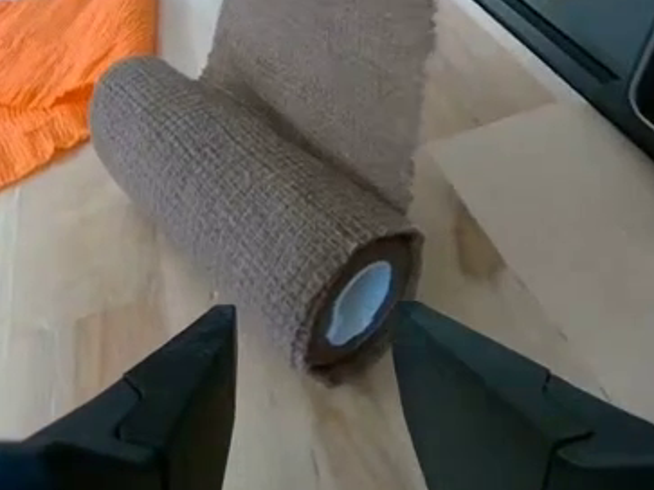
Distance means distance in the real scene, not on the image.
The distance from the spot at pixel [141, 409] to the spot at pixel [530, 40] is 201 millimetres.
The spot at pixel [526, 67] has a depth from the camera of 208 millimetres.
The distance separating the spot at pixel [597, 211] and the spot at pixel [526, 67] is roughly 67 millimetres.
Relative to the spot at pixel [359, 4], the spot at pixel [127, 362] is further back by 24 millimetres.
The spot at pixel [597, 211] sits 165 millimetres from the camera.
